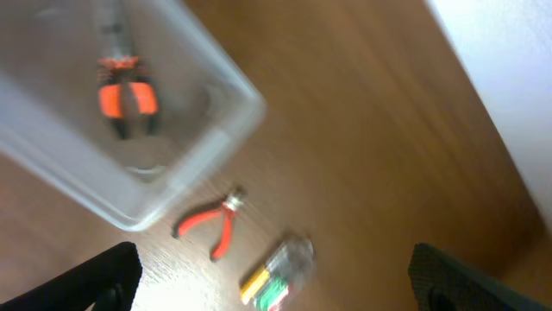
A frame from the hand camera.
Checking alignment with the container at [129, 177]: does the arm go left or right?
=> Left
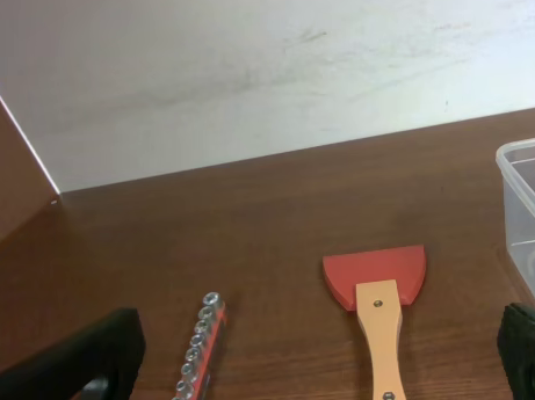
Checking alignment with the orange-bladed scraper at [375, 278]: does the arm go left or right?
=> Right
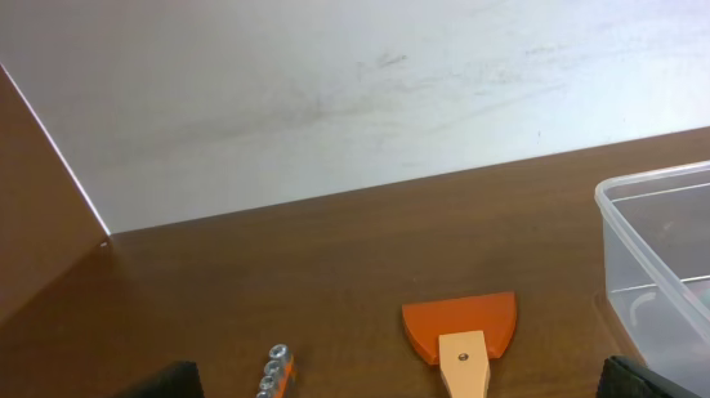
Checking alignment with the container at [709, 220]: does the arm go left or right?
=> Right
